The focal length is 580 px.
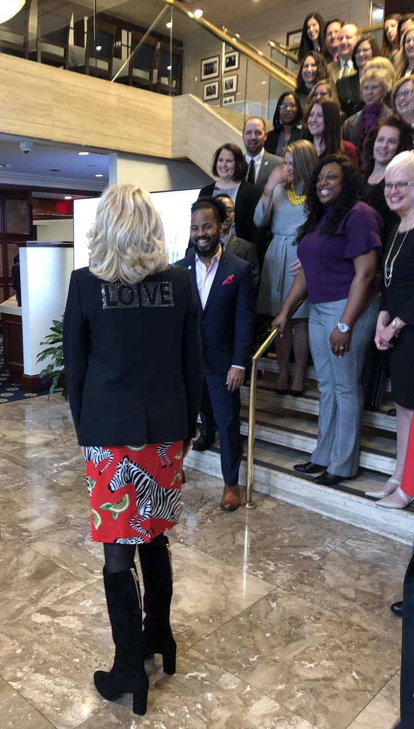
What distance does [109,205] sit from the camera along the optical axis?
155 cm

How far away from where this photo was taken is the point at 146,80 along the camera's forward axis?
6.22m

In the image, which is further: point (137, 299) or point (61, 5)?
point (61, 5)

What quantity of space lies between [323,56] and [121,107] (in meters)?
2.18

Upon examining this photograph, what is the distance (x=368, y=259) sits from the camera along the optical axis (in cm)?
290

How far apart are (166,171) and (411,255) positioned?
469 centimetres

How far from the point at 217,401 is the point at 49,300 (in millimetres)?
3260

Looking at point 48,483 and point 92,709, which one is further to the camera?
point 48,483

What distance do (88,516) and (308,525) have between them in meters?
1.19

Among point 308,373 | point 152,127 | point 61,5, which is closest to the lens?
point 308,373

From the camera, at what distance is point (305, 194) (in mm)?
3457

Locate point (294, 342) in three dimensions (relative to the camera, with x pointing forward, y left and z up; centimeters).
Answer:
(374, -56, 14)

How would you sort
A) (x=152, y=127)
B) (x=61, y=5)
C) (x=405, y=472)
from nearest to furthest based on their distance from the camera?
(x=405, y=472) → (x=61, y=5) → (x=152, y=127)

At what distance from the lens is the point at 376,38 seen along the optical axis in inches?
197

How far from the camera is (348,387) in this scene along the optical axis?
3.08m

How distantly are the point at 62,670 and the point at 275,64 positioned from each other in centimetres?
617

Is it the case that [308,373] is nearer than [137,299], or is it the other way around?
[137,299]

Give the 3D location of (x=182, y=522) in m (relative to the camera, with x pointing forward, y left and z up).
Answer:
(3.11, 0.13, -0.84)

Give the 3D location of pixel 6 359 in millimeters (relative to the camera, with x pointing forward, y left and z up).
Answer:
(6387, 2191, 50)

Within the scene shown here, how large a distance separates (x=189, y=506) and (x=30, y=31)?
4.40 m

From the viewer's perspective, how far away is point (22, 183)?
1029 cm

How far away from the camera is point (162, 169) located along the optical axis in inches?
262

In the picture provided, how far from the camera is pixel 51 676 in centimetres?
198
